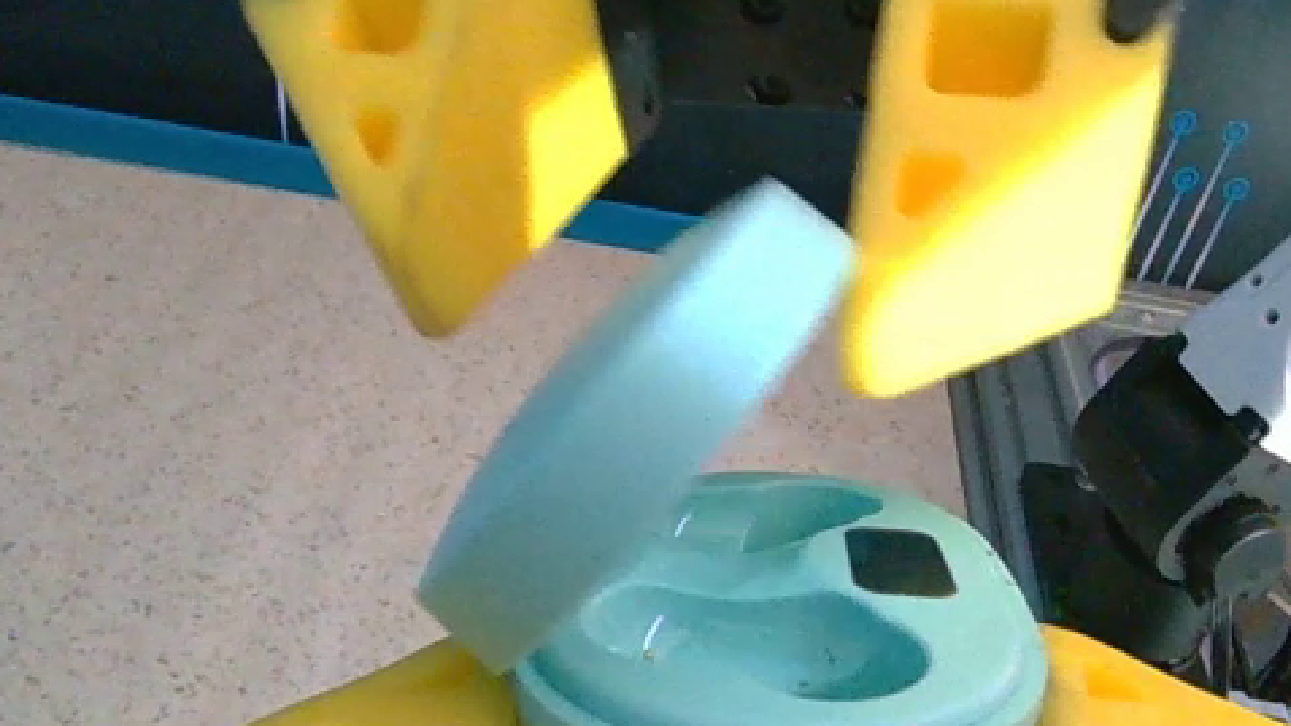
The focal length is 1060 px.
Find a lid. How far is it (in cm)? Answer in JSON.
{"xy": [587, 476], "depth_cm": 6.1}
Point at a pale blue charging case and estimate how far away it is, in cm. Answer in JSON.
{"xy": [779, 676], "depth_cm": 6.9}
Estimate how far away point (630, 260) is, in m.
0.67
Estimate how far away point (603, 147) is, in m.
0.15
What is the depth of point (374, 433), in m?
0.51
